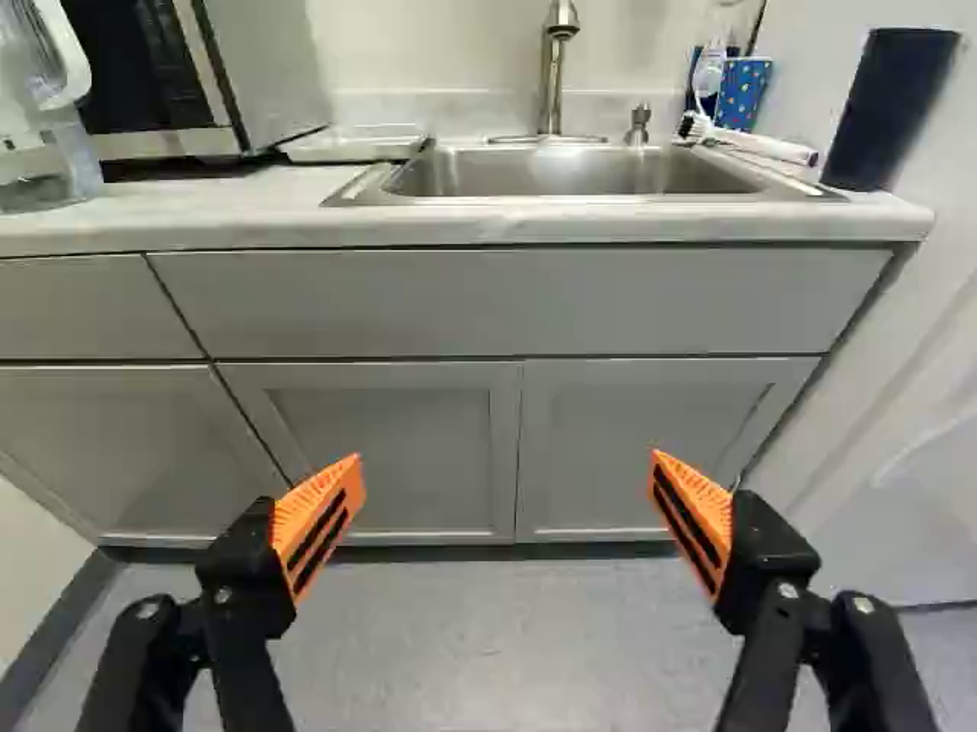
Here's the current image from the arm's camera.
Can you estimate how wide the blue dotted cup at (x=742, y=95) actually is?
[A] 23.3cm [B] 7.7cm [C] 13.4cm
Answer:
[B] 7.7cm
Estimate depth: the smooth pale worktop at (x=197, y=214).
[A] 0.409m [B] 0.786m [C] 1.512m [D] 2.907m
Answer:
[A] 0.409m
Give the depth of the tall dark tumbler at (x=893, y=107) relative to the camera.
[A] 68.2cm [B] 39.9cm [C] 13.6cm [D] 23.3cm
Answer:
[B] 39.9cm
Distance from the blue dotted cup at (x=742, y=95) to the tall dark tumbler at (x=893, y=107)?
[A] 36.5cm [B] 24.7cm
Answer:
[A] 36.5cm
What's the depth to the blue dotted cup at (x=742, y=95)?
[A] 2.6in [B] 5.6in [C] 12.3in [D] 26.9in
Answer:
[D] 26.9in
